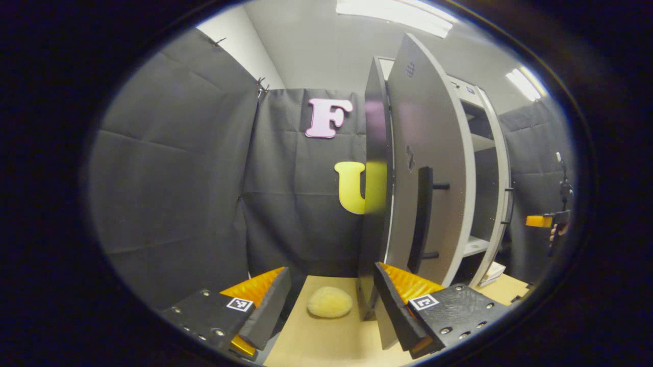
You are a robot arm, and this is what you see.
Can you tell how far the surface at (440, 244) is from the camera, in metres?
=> I'd say 0.160 metres.
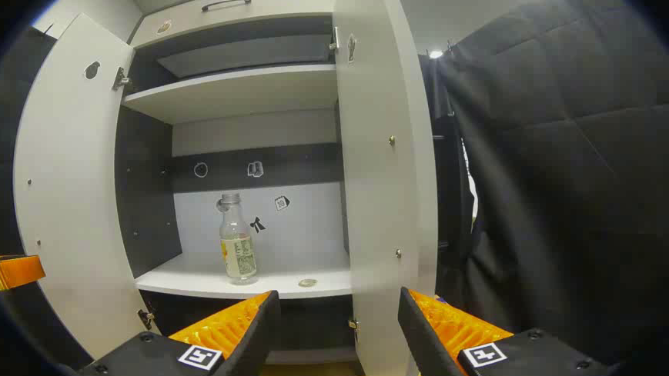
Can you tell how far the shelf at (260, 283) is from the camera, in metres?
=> I'd say 0.433 metres.
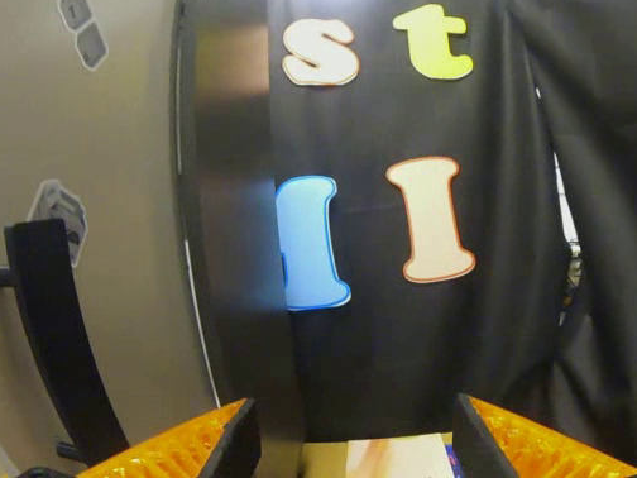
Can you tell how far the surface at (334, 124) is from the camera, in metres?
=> I'd say 0.861 metres.
